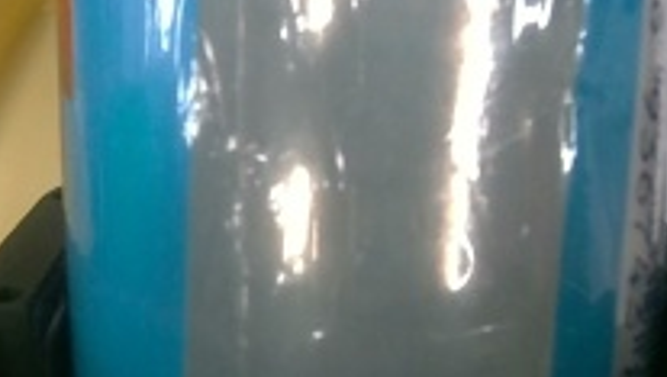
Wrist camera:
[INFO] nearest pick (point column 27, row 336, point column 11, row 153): Point column 27, row 336
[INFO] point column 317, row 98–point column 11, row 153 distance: 258 mm
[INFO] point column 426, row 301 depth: 58 mm
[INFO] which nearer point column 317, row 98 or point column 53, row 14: Point column 317, row 98
